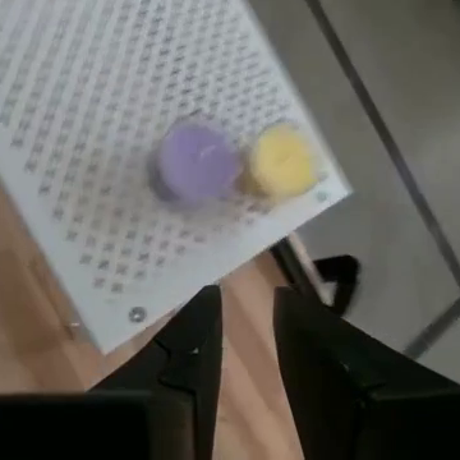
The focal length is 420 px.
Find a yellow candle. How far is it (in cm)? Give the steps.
Position in the image: (281, 161)
Edge pixels: (266, 131), (290, 197)
Apparent span = √((290 - 266)² + (197 - 131)²) = 70 px
Real span ≈ 4.7 cm
Depth = focal length · real span / apparent span = 420 · 4.7 / 70 = 28.2 cm
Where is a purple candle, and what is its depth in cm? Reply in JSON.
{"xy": [197, 161], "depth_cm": 25.4}
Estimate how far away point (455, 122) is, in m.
2.235
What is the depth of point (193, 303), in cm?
9.4
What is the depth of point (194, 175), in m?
0.251
